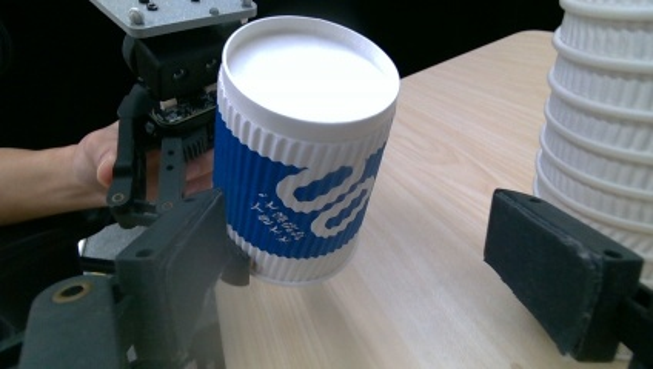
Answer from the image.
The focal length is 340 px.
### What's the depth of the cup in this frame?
4.2 inches

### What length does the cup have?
4.1 inches

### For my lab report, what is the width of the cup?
2.2 inches

